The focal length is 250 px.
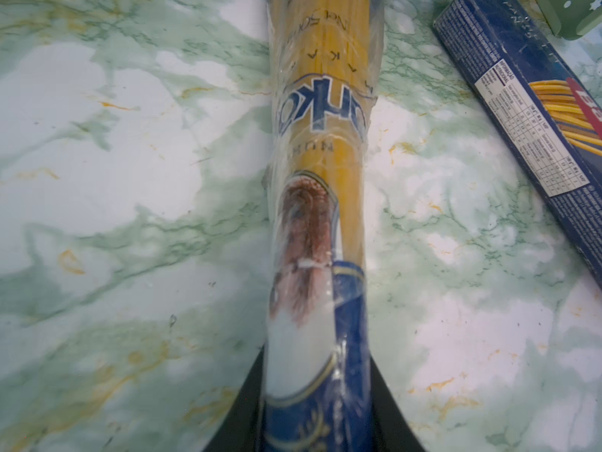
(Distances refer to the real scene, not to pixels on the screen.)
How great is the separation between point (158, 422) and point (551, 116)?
269 mm

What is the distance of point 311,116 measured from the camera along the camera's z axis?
0.086 m

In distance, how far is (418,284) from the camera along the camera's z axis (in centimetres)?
14.4

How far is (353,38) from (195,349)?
14.1 centimetres

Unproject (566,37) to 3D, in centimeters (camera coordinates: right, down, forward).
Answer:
(28.7, -19.0, 24.6)

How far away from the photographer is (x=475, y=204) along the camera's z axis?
167 millimetres

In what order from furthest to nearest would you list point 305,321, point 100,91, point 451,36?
point 451,36
point 100,91
point 305,321

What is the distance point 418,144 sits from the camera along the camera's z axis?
0.167m

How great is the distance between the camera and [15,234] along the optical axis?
108mm

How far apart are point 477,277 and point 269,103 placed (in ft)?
0.532

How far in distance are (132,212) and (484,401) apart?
19.9cm

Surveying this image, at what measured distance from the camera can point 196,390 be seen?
0.361 ft

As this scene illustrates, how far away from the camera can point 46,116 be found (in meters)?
0.120

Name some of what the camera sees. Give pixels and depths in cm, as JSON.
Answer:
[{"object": "dark blue Barilla box", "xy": [561, 136], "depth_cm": 15.7}]

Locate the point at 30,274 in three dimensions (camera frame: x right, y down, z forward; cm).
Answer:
(-10.6, 1.7, 10.6)

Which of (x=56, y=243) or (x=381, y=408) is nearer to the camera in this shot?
(x=381, y=408)

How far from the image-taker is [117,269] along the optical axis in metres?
0.113

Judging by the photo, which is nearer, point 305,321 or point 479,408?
point 305,321
